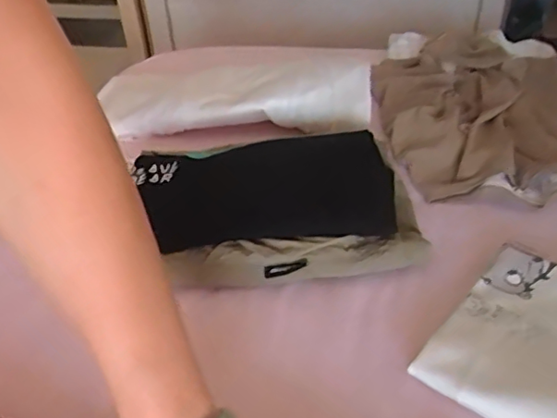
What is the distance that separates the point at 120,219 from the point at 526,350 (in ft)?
0.992

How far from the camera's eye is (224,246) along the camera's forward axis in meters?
0.500

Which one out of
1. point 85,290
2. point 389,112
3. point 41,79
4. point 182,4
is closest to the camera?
point 41,79

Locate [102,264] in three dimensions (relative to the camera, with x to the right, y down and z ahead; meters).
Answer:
(-0.088, 0.028, 0.298)

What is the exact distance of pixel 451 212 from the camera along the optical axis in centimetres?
56.4

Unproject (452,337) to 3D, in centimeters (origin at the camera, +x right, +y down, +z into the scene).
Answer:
(12.8, 9.4, 42.6)

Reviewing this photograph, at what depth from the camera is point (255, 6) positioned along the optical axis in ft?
4.503

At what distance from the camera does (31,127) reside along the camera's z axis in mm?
272

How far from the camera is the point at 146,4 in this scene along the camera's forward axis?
1.279 meters

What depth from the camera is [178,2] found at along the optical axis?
1.299 metres

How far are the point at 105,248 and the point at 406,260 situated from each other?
27.7cm

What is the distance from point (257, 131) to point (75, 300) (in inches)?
15.14

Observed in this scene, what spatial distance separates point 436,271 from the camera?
485 mm

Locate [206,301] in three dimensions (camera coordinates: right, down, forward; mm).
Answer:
(-59, 76, 482)

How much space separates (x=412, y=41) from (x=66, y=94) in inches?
26.11

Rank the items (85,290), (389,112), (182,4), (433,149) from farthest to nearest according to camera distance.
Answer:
(182,4)
(389,112)
(433,149)
(85,290)

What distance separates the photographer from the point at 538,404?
374mm

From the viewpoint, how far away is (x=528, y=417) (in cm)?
37.3

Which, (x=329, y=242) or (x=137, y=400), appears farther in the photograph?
(x=329, y=242)

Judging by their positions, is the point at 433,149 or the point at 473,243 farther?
the point at 433,149

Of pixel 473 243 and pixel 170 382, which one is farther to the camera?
pixel 473 243

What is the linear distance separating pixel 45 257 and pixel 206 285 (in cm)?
21.4
